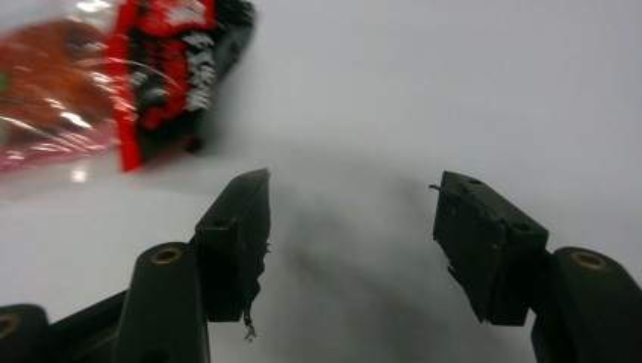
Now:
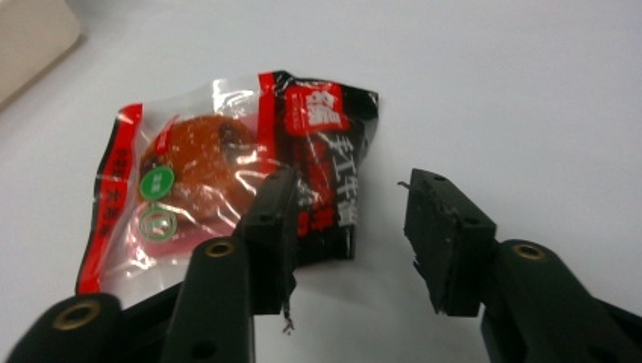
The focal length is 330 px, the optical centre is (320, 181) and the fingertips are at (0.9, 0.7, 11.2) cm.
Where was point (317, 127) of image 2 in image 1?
[177, 26]
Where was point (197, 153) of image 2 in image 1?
[35, 57]
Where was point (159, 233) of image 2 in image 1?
out of view
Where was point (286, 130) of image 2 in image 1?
[142, 30]
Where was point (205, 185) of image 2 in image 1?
[43, 89]
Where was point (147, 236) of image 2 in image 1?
out of view
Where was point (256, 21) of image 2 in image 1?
out of view
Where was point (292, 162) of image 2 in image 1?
[144, 59]
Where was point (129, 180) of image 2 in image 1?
out of view
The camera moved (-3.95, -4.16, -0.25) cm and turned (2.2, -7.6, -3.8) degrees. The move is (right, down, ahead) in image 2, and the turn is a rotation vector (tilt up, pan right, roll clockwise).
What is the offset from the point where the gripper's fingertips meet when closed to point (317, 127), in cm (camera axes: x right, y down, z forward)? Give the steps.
Match in image 1: (177, 26)
Lens distortion: small
Without the rotation = (177, 26) rotated by (-2.2, 7.6, 3.8) degrees = (238, 40)
Shift in y = 40 - 127 = -87 px
Pixels from centre = 40 - 181 = -141 px
Depth = (focal length * move down - pixels from centre * move ahead) / shift = (330 * (-4.16) - (-141) * (-0.25)) / (-87) = (-1372.8 - 35.25) / (-87) = -1408.05 / (-87) = 16.2 cm
Right of the camera = (x - centre x) * depth / focal length = (317 - 320) * 16.2 / 330 = -0.1 cm
Down from the camera = (y - centre y) * depth / focal length = (127 - 181) * 16.2 / 330 = -2.7 cm
From the fingertips = (right, down, depth) - fingertips = (-0.1, -2.7, 16.2) - (0.9, 0.7, 11.2) = (-1.0, -3.4, 5.0) cm
Between the fingers? no
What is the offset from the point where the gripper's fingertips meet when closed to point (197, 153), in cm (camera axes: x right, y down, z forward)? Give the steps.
Match in image 1: (35, 57)
Lens distortion: small
Without the rotation = (35, 57) rotated by (-2.2, 7.6, 3.8) degrees = (114, 67)
Shift in y = 67 - 153 = -86 px
Pixels from centre = 67 - 181 = -114 px
Depth = (focal length * move down - pixels from centre * move ahead) / shift = (330 * (-4.16) - (-114) * (-0.25)) / (-86) = (-1372.8 - 28.5) / (-86) = -1401.3 / (-86) = 16.3 cm
Right of the camera = (x - centre x) * depth / focal length = (197 - 320) * 16.3 / 330 = -6.1 cm
Down from the camera = (y - centre y) * depth / focal length = (153 - 181) * 16.3 / 330 = -1.4 cm
From the fingertips = (right, down, depth) - fingertips = (-6.1, -1.4, 16.3) - (0.9, 0.7, 11.2) = (-7.0, -2.1, 5.1) cm
Between the fingers? no
